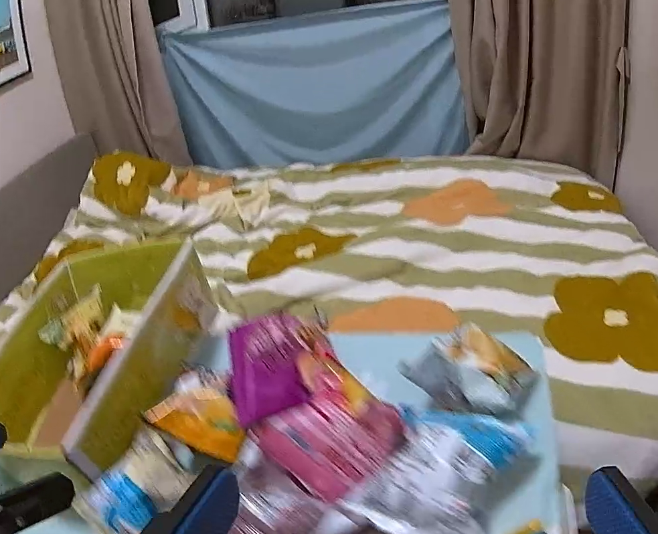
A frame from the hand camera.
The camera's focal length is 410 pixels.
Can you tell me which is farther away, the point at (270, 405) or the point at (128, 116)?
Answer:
The point at (128, 116).
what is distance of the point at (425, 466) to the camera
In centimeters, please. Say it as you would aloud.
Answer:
Twenty-four centimetres.
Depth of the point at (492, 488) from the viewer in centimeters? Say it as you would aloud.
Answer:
Twenty-eight centimetres.
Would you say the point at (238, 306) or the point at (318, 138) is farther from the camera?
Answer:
The point at (318, 138).
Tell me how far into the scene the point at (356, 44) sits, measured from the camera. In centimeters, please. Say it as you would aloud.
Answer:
One hundred thirty-nine centimetres.
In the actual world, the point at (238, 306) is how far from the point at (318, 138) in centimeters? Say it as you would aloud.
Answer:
One hundred three centimetres.
